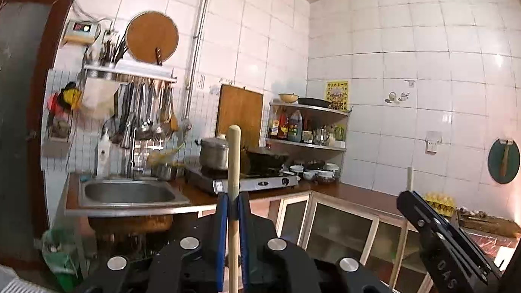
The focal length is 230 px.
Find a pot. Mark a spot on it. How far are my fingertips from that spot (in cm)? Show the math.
Where the fingertips would meet: pixel (231, 202), depth ≈ 13.1 cm
Pot: pixel (214, 149), depth ≈ 133.0 cm
Forward = object depth - fingertip depth = 133.0 - 13.1 = 119.9 cm
Right of the fingertips ≈ -10.0 cm
Down from the fingertips ≈ 0.8 cm
Straight-line distance = √(forward² + right² + down²) = √(119.9² + (-10.0)² + 0.8²) = 120.3 cm
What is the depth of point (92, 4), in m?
1.08
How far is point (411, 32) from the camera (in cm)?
142.5
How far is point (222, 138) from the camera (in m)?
1.40
